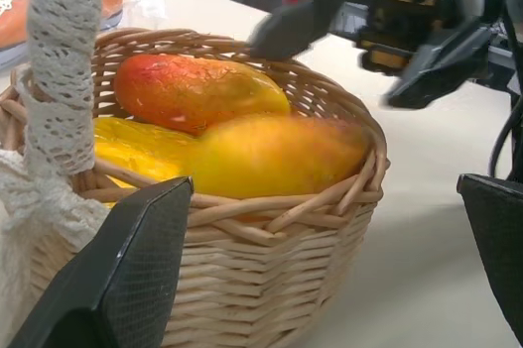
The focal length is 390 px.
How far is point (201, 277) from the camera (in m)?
0.147
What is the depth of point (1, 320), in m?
0.189
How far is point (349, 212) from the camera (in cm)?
16.6
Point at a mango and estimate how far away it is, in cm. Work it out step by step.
Position in the image: (188, 94)
Opposite edges: (113, 87), (289, 106)
Size in pixels = √((289 - 113)² + (106 - 87)²) = 177 px
True size ≈ 11.6 cm
Distance = focal length × true size / size in pixels = 390 × 11.6 / 177 = 25.6 cm
